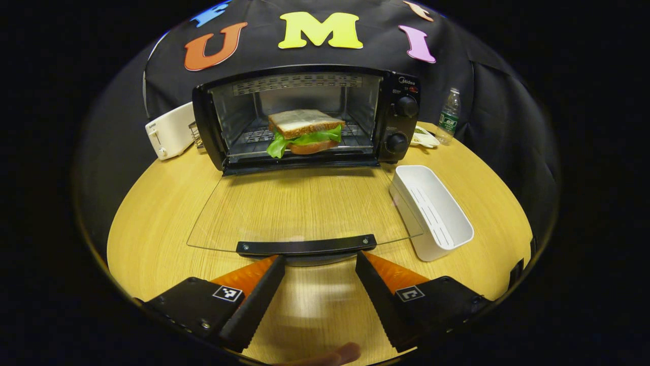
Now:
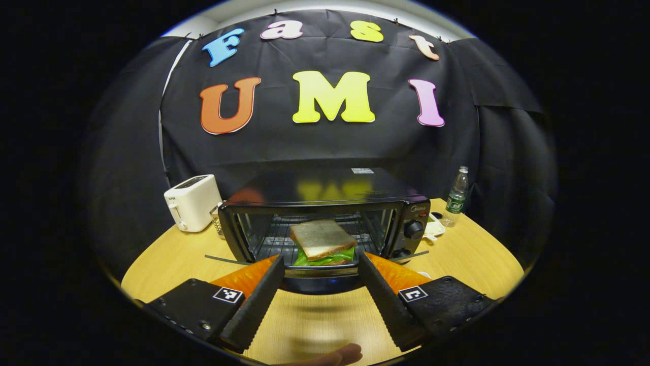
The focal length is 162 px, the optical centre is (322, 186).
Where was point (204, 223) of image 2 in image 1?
[185, 145]
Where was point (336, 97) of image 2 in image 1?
[324, 29]
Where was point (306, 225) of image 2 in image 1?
[287, 113]
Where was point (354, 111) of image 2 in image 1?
[342, 39]
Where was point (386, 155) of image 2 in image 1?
hidden
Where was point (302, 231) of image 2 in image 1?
[281, 116]
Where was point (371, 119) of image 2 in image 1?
[359, 46]
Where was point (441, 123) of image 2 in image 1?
[432, 60]
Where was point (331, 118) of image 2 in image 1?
[317, 43]
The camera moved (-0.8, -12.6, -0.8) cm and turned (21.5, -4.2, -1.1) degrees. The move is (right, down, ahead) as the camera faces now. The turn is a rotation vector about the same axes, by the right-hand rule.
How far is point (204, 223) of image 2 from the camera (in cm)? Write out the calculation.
Match in image 1: (185, 145)
Lens distortion: too large to triangulate
Depth ≈ 39.9 cm
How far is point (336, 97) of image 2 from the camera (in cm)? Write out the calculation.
Match in image 1: (324, 29)
Lens distortion: too large to triangulate
Depth ≈ 56.0 cm
